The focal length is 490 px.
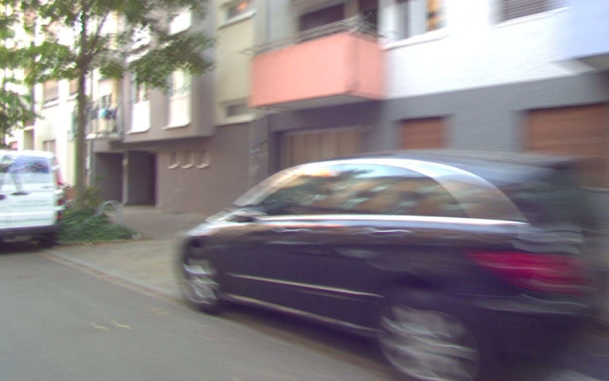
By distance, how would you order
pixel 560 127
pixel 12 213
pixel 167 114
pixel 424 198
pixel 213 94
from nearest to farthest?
pixel 424 198 → pixel 560 127 → pixel 12 213 → pixel 213 94 → pixel 167 114

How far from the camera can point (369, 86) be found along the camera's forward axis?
9.32 m

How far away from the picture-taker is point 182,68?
13266mm

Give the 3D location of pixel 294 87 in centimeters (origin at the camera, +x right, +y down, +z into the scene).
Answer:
(-19, -205, 998)

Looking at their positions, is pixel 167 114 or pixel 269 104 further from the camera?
pixel 167 114

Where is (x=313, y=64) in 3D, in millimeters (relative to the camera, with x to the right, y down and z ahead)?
(200, -2408, 9537)

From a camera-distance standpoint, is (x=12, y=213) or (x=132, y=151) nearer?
(x=12, y=213)

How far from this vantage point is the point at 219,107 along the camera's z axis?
1434cm

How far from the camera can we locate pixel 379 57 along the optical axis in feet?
31.2

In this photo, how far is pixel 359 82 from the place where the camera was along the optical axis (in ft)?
30.0

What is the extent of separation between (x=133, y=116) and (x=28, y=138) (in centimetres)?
1513

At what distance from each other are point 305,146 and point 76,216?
17.7ft

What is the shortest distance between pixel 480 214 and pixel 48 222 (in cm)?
899

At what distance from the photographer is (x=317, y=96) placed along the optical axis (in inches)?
374

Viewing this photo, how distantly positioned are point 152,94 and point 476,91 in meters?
11.3

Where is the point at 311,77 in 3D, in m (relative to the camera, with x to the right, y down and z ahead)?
(0.16, -2.18, 9.60)

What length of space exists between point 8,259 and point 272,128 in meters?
6.00

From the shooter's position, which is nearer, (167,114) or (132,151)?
(167,114)

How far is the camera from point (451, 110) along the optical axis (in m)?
8.60

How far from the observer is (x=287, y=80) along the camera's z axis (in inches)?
400

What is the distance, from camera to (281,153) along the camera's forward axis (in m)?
12.8

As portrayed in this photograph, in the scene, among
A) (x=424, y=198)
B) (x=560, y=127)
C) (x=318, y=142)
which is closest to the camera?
(x=424, y=198)

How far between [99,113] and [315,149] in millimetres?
10349
